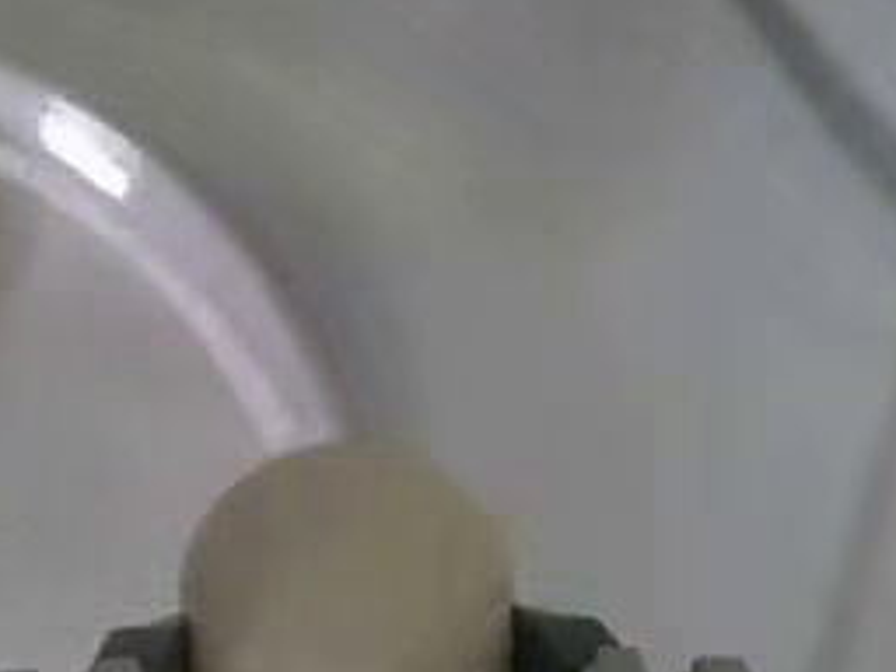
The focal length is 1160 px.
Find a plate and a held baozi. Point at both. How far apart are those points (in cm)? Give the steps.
Plate: at (197, 306), depth ≈ 32.5 cm
Held baozi: at (344, 589), depth ≈ 22.2 cm
Gap in the image plane ≈ 7.4 cm
Depth gap = 32.5 - 22.2 = 10.3 cm
Distance = sqrt(gap in the image plane^2 + depth gap^2) = sqrt(7.4^2 + 10.3^2) = 12.7 cm
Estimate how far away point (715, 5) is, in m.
0.391
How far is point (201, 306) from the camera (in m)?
0.325
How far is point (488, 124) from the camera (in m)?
0.369
